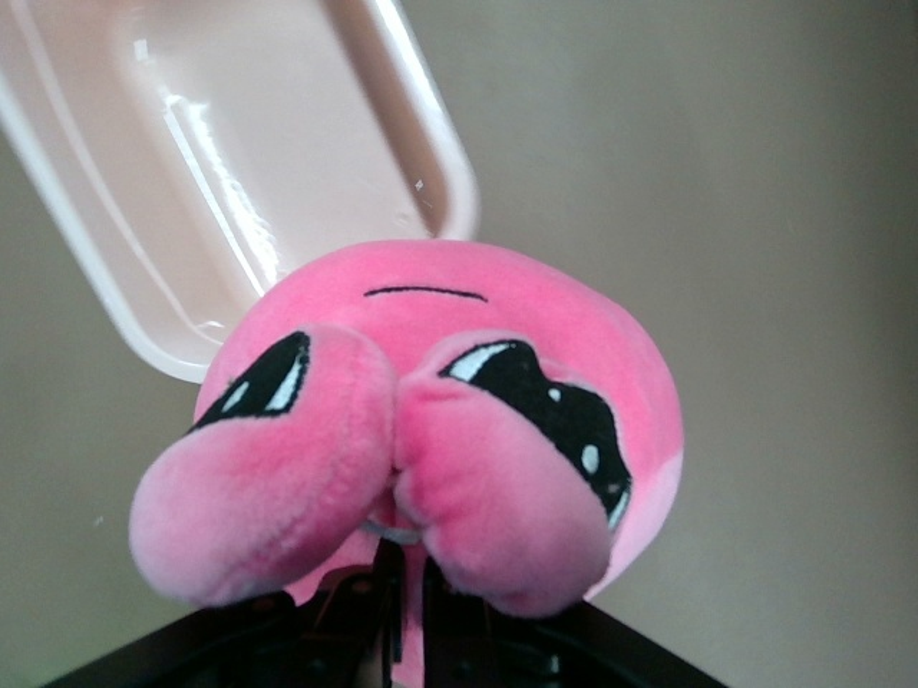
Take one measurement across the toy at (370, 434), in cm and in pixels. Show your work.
True span ≈ 14.0 cm
Edges: (209, 375), (650, 538)
Span in pixels = √((650 - 209)² + (538 - 375)²) = 470 px
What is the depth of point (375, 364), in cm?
11.0
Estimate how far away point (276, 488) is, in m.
0.09
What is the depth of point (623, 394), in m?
0.16
